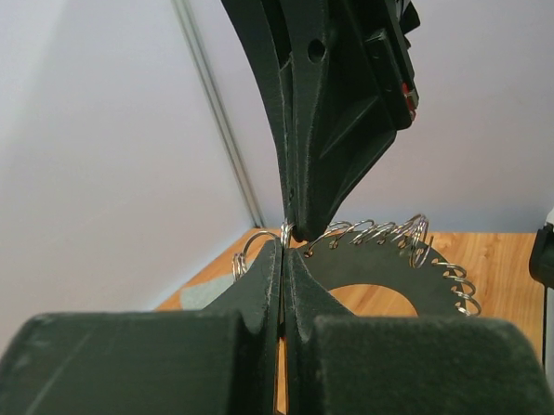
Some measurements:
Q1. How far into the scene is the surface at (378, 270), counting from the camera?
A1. 17.4 cm

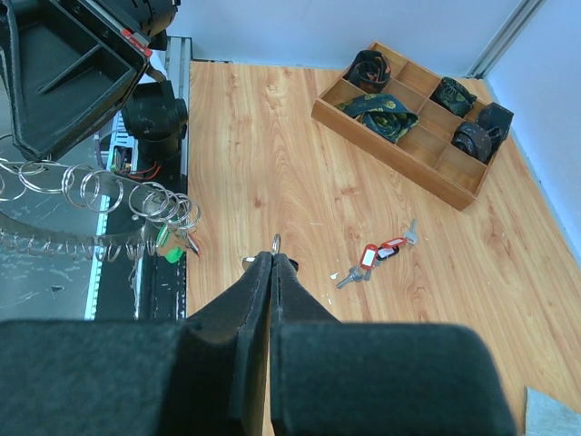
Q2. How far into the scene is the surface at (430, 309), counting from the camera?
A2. 56.3 cm

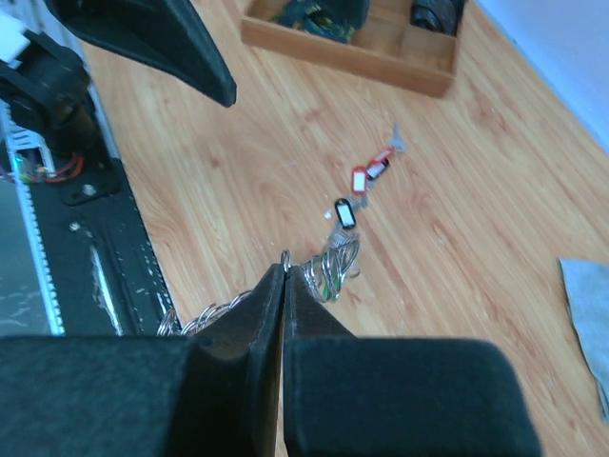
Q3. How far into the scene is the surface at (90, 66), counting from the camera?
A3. 56.4 cm

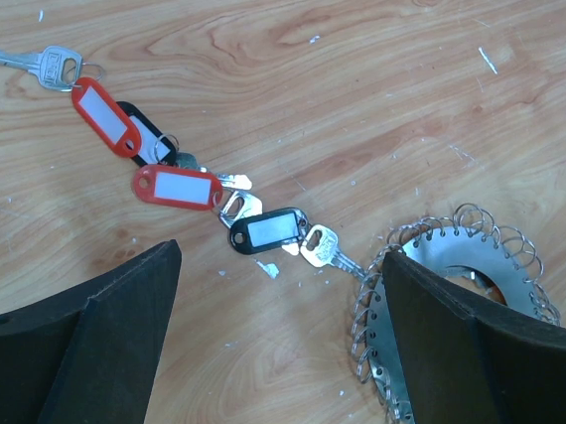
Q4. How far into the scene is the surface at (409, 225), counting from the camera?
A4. 26.5 cm

